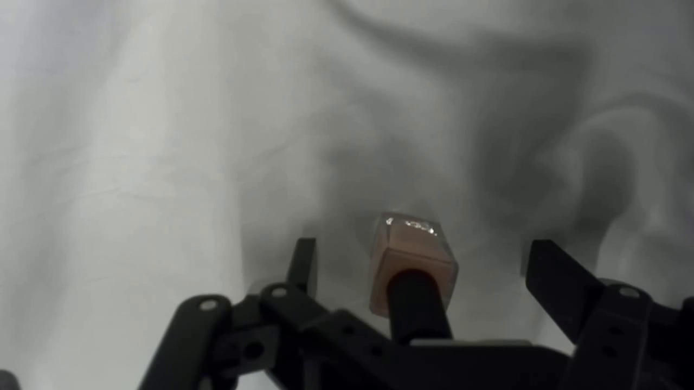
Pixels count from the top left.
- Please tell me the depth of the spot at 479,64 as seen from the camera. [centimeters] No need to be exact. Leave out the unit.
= 15
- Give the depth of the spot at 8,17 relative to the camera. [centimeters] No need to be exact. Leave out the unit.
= 16
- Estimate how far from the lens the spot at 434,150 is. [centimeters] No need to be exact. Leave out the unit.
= 16
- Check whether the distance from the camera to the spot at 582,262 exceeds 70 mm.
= yes
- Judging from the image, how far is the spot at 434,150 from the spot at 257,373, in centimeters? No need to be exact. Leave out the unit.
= 14
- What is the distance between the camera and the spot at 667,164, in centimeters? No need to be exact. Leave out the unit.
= 16
